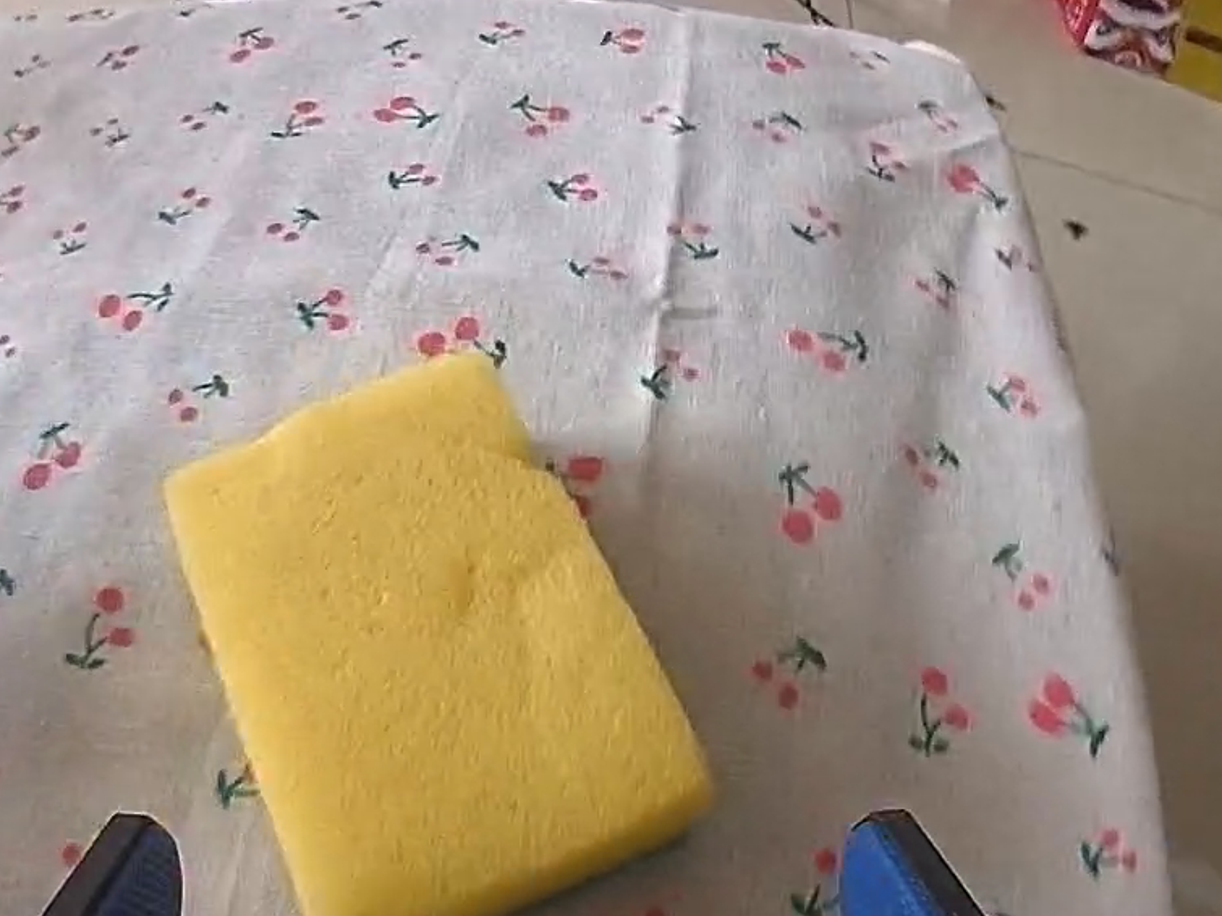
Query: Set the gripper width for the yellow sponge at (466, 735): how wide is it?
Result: 5.9 cm.
